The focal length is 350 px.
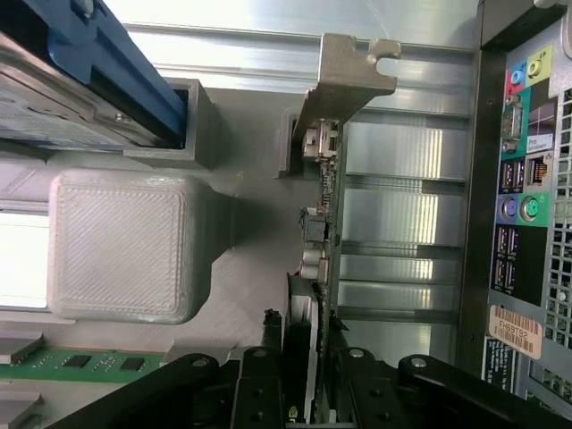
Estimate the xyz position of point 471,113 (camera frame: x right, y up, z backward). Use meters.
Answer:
(0.108, 0.061, -0.202)

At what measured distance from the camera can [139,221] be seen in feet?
0.207

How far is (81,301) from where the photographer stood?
0.063 m

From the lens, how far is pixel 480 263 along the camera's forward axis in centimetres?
19.8

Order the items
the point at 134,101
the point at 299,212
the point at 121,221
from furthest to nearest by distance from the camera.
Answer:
the point at 299,212
the point at 134,101
the point at 121,221

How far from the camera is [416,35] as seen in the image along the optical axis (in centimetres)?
21.0

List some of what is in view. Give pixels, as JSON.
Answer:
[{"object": "gpu", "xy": [323, 210]}]

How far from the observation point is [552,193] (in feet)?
0.518

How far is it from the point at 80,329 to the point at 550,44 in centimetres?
28.7

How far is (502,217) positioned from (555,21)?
96 mm

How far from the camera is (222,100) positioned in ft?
0.663

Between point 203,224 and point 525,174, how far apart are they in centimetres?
17.5

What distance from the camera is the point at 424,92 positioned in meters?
0.212

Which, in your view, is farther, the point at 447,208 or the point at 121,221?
the point at 447,208

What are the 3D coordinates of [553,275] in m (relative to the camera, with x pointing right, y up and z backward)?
(0.120, -0.025, -0.155)

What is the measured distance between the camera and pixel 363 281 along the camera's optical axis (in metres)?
0.214

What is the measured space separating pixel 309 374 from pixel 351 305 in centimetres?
9.1

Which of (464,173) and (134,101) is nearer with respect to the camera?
(134,101)
